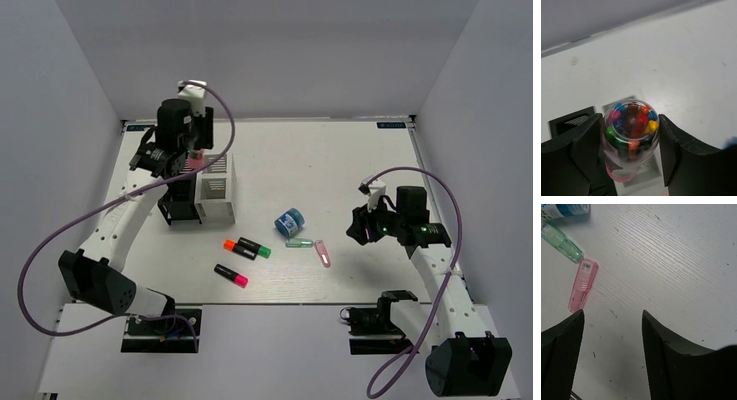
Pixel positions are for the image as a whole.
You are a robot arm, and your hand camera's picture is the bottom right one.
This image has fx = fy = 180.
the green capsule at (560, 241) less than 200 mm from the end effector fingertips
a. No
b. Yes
b
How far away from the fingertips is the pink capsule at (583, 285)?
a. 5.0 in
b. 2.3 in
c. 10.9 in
a
